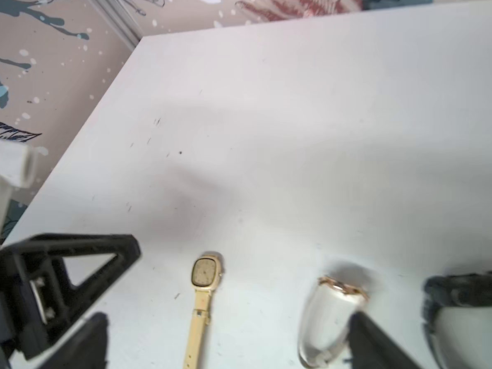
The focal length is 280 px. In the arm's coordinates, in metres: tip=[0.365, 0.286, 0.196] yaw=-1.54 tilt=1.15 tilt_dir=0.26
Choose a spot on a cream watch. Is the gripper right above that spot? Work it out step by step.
Cream watch: at (207, 269)
Spot straight below the gripper: (328, 362)
Offset right in the image ≈ -0.112 m
Offset up in the image ≈ 0.081 m
Image right, in the arm's axes = (cos(yaw), sin(yaw)) = (cos(-1.54), sin(-1.54)) = (0.031, -1.000)
Image up, in the arm's axes = (-sin(yaw), cos(yaw)) = (1.000, 0.031)
Move = offset right × image right + offset up × image up = -0.112 × (0.031, -1.000) + 0.081 × (1.000, 0.031) = (0.078, 0.115) m
Goal = tip + move = (0.365, 0.286) + (0.078, 0.115) = (0.443, 0.401) m
Length of the move = √(0.078² + 0.115²) = 0.139 m
Lined up (within 0.02 m)? 0.139 ≥ 0.02, so no
